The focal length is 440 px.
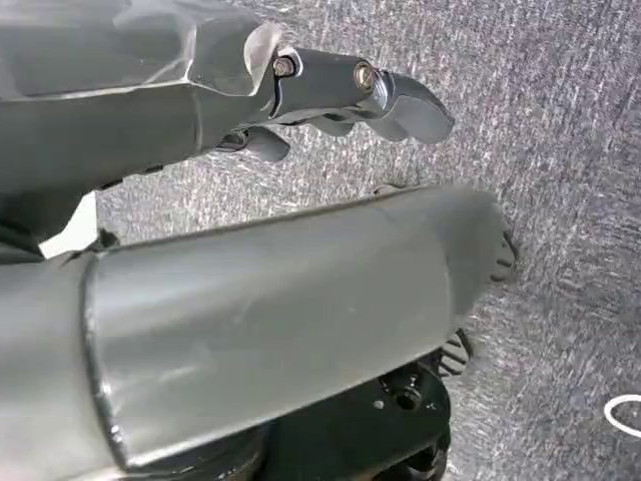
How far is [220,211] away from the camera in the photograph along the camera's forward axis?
93.2cm

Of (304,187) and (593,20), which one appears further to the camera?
(304,187)

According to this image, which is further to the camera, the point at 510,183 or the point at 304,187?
the point at 304,187

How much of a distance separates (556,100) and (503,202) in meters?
0.145

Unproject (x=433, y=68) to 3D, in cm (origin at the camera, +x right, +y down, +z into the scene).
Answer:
(16.0, -24.3, 60.9)

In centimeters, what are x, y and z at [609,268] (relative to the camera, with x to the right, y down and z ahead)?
(37.3, 3.6, 54.7)

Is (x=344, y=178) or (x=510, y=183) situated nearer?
(x=510, y=183)

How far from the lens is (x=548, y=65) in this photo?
52.7 cm

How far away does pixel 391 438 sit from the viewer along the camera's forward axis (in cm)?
25.7

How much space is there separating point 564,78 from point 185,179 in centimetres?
74.9

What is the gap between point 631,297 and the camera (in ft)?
1.777

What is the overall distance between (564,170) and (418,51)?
0.851ft

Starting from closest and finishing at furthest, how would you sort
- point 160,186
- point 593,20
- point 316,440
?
point 316,440, point 593,20, point 160,186

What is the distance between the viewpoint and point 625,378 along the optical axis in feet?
1.877

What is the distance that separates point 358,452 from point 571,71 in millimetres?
509

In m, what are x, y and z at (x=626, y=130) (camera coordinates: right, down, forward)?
(0.360, -0.129, 0.499)

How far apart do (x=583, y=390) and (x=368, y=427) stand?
50.4 cm

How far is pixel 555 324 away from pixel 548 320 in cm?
1.1

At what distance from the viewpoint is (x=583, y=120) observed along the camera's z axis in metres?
0.521

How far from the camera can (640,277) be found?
0.530m

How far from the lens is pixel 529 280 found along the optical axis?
610 mm

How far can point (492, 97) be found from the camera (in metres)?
0.574

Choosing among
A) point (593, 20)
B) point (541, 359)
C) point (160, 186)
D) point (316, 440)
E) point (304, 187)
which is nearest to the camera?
point (316, 440)
